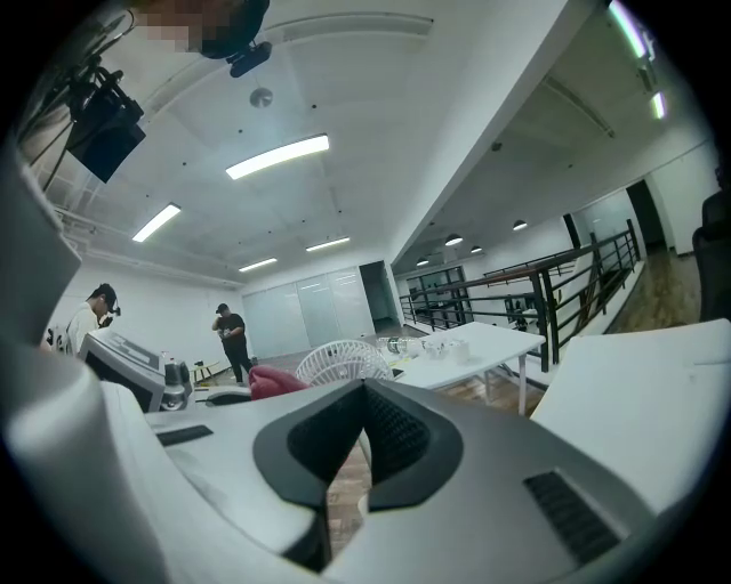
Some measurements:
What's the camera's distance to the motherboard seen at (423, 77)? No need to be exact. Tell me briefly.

I can't tell, because I don't see any motherboard.

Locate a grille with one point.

(339, 364)

